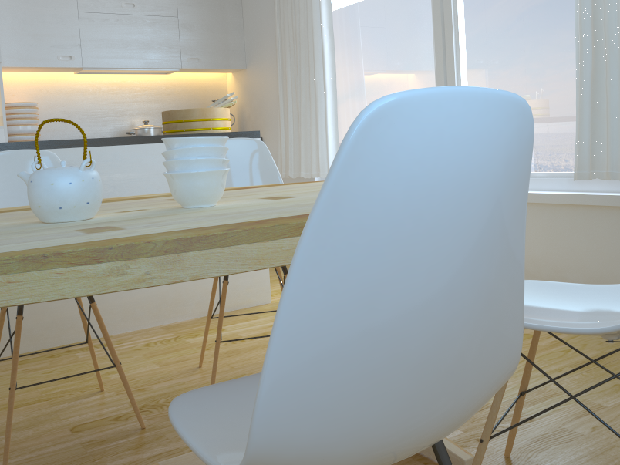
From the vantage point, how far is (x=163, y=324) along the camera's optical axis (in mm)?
3456

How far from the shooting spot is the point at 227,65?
5719 millimetres

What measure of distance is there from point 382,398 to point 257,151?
6.79 ft

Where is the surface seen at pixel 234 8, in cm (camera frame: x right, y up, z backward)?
(-64, 192, -572)

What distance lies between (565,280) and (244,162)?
1729mm

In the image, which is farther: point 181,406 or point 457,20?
point 457,20

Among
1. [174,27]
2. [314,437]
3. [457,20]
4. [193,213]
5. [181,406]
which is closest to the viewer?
[314,437]

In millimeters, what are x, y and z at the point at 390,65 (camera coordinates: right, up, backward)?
(526, 1092, -4398)

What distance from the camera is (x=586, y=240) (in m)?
3.27

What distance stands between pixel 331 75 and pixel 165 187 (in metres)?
1.81

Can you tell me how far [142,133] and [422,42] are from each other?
2484 millimetres

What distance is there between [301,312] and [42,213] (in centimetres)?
84

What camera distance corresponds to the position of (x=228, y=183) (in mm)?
2731

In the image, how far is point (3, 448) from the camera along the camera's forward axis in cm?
209

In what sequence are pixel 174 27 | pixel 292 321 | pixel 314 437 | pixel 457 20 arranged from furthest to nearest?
pixel 174 27 → pixel 457 20 → pixel 314 437 → pixel 292 321

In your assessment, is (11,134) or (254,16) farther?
(254,16)

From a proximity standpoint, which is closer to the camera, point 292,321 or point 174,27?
point 292,321

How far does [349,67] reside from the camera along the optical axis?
4765 mm

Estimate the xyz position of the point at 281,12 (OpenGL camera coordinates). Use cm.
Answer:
(-22, 168, -513)

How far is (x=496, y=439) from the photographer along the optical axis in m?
1.95

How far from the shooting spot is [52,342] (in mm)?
3165

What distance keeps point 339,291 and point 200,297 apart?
2.92 meters

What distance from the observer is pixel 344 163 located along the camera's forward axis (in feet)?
2.17
